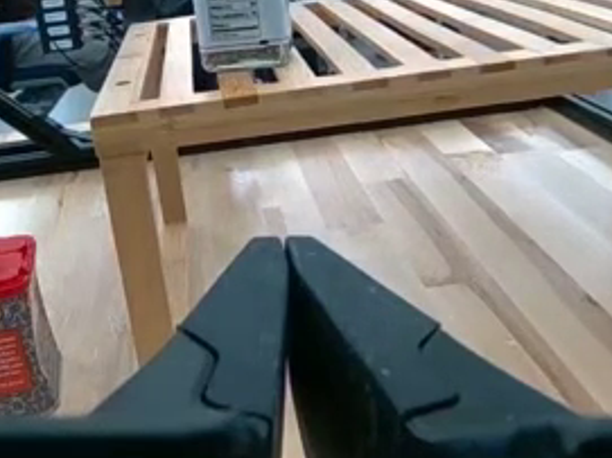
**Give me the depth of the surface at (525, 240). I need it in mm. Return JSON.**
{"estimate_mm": 525}

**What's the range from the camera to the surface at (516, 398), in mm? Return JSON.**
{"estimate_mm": 66}

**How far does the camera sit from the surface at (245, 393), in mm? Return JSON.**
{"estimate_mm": 64}

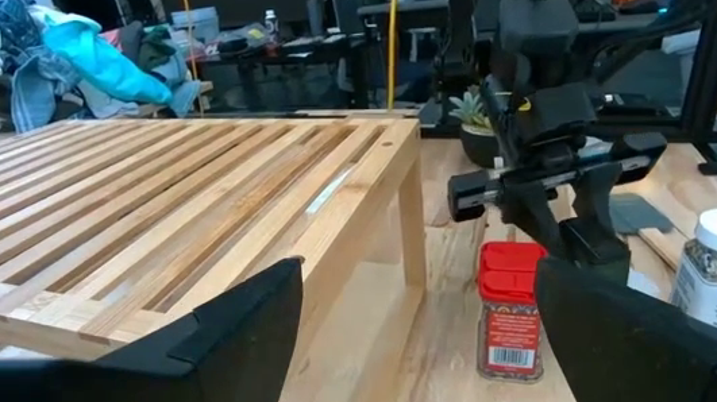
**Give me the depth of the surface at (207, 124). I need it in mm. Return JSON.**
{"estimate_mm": 408}

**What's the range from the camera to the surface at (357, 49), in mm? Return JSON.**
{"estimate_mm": 2143}

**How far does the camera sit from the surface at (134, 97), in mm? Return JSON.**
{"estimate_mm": 1338}

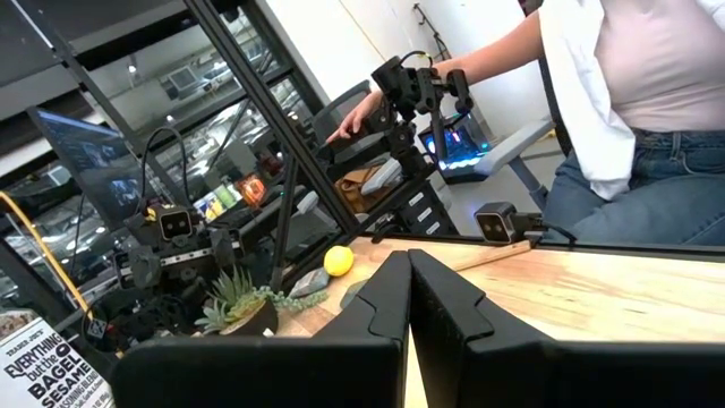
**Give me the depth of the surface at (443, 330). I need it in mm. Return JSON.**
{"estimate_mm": 69}

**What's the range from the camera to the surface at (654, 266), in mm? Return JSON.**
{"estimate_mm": 310}

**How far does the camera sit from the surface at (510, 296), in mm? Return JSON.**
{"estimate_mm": 379}

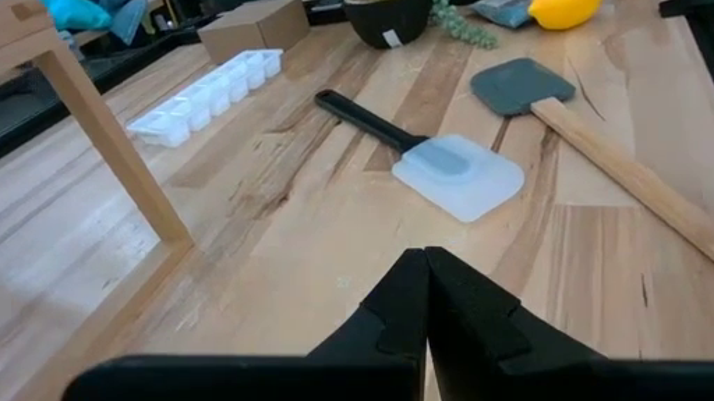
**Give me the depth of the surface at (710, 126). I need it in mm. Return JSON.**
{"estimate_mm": 263}

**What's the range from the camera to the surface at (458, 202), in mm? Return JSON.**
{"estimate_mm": 264}

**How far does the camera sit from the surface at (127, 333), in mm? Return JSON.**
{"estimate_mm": 259}

